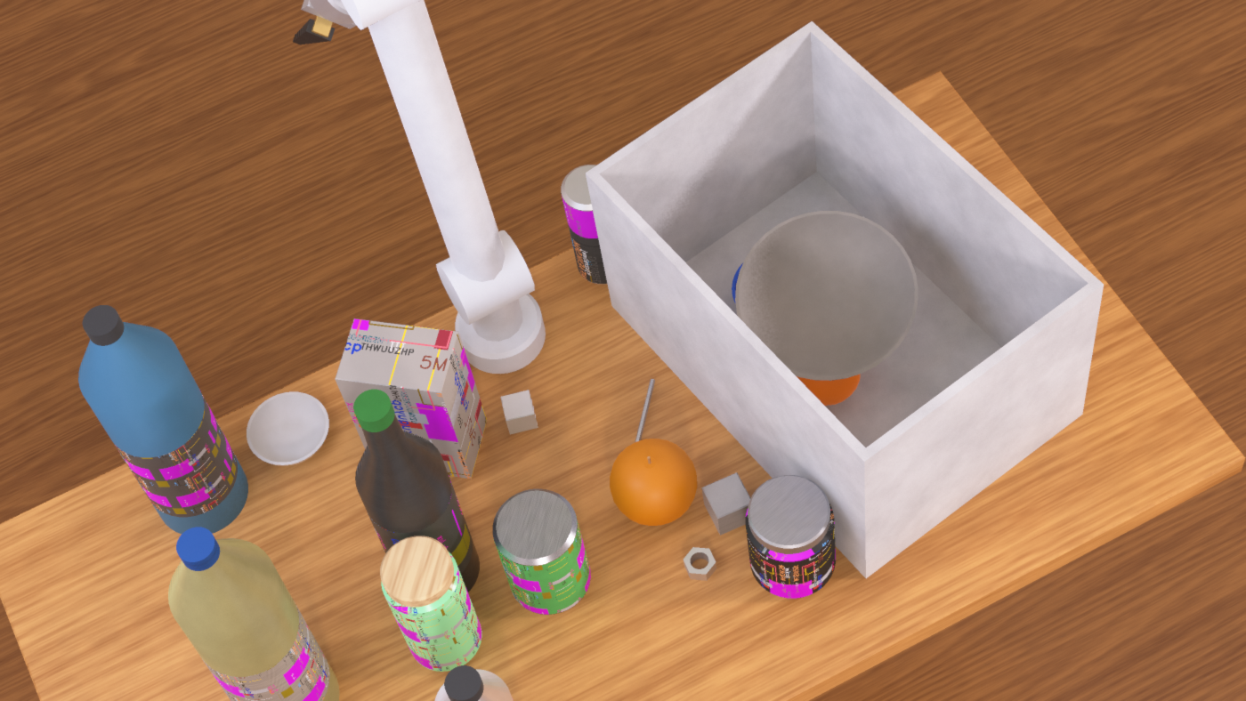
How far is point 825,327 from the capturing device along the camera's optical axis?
6.393ft

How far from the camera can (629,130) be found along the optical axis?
3.129 meters

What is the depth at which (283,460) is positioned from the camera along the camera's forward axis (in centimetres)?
201.4

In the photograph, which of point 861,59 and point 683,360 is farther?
point 861,59

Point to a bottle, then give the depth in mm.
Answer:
(160, 423), 1819 mm

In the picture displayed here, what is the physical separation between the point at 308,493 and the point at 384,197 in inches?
46.00

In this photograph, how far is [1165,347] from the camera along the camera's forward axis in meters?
2.848

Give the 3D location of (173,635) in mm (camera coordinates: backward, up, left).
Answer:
(-1938, -260, 409)

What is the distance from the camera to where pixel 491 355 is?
202.0cm

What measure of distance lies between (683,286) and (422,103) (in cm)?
27.6

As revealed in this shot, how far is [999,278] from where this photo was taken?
1917 millimetres

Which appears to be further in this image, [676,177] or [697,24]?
[697,24]

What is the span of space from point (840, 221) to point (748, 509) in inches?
11.64

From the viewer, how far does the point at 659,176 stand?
6.405 ft

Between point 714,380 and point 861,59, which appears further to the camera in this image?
point 861,59

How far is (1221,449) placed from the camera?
1.927 metres

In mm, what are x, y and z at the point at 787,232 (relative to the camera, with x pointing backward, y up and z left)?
(-1956, 108, -151)

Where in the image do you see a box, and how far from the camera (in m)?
(417, 386), 1.859 m

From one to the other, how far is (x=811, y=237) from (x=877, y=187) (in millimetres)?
106
